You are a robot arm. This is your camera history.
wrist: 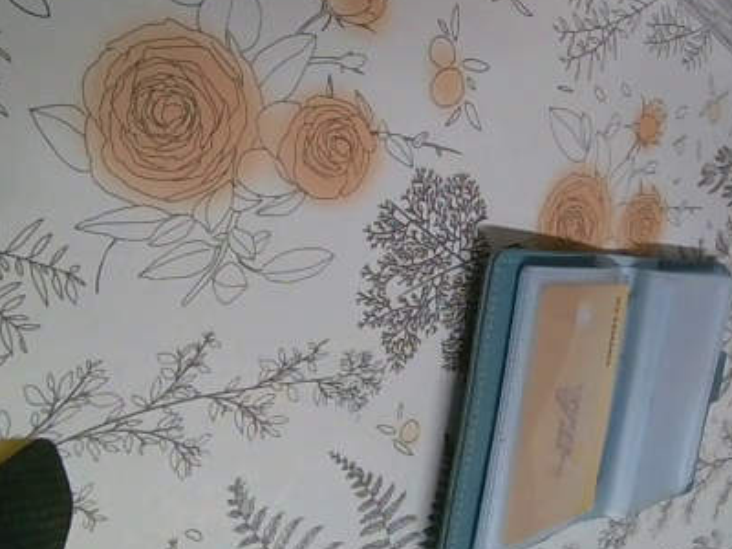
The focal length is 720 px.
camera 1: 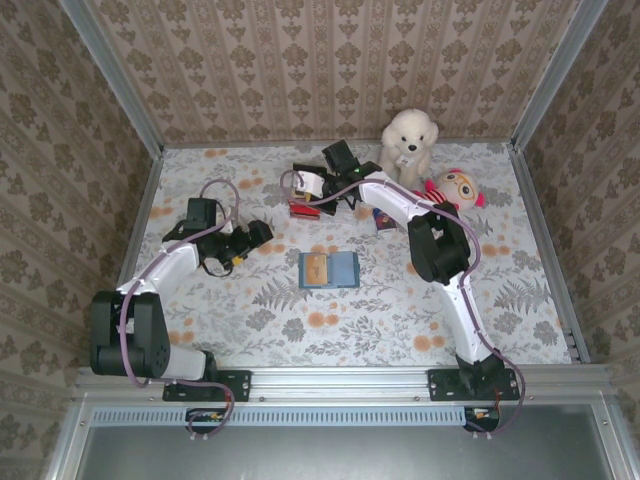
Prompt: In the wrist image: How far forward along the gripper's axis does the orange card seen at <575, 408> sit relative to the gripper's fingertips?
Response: Roughly 0.120 m ahead of the tips.

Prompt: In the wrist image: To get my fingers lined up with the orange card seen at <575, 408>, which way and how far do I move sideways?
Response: Around 0.059 m right.

